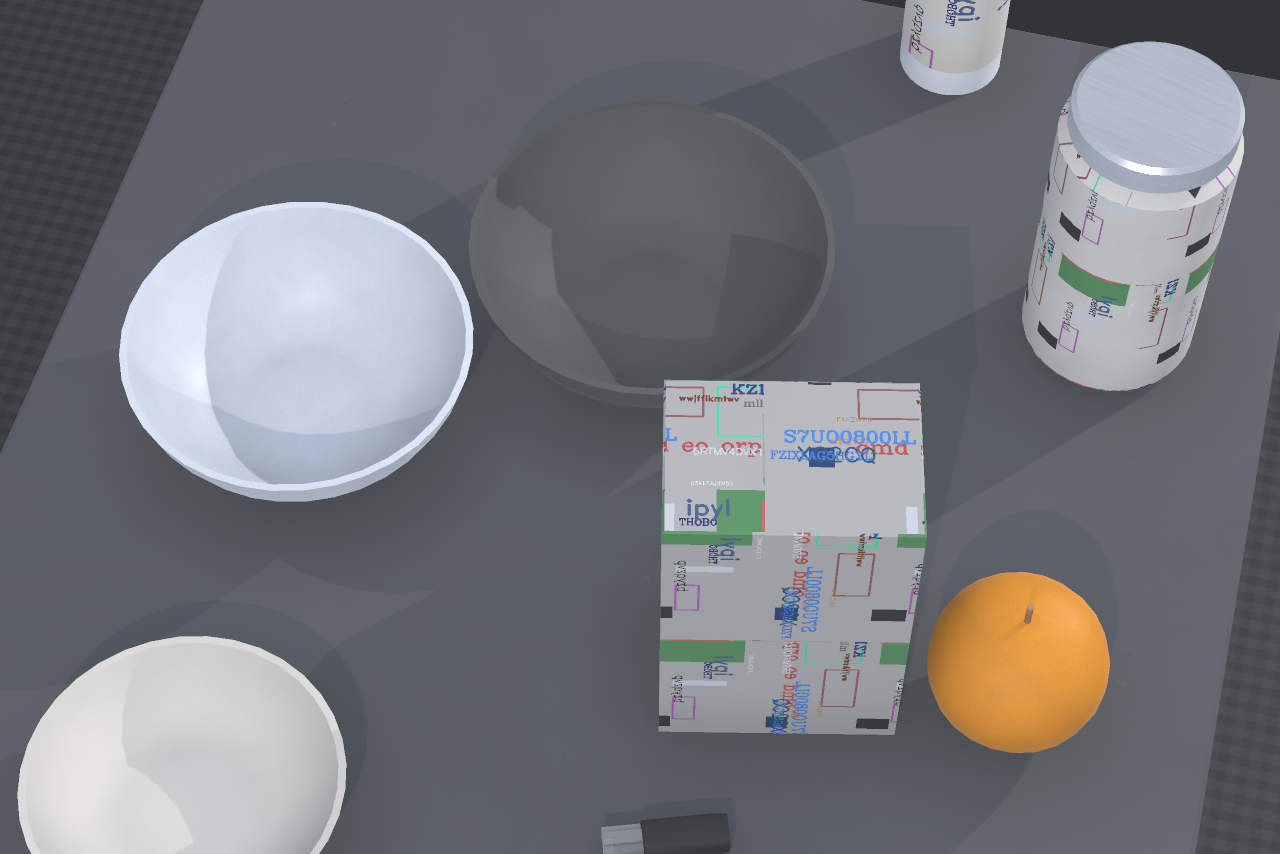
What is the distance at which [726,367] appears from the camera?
3.934 ft

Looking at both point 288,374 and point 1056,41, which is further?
point 1056,41

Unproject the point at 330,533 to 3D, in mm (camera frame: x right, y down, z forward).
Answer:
(-125, 43, 1165)

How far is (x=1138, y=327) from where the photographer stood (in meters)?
1.159

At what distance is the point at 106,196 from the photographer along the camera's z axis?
2.266m

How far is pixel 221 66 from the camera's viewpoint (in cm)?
130.0

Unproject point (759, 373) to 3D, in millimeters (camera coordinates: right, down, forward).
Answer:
(48, -22, 1158)

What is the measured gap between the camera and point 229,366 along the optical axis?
1.203 meters

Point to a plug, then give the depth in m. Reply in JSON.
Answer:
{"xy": [670, 836], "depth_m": 1.077}

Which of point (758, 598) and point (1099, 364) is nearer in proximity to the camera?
point (758, 598)

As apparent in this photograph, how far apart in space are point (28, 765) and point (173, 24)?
1.378 meters

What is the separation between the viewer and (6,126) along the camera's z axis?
7.563 ft

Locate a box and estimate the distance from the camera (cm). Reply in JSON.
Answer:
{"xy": [788, 554], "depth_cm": 100.2}

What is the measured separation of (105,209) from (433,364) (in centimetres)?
113.3

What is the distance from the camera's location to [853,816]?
109.6 cm

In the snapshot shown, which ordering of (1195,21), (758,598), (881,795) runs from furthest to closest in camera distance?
1. (1195,21)
2. (881,795)
3. (758,598)

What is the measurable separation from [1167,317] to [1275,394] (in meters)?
1.042

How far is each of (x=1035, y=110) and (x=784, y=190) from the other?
0.143m

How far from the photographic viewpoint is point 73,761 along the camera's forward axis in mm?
1093
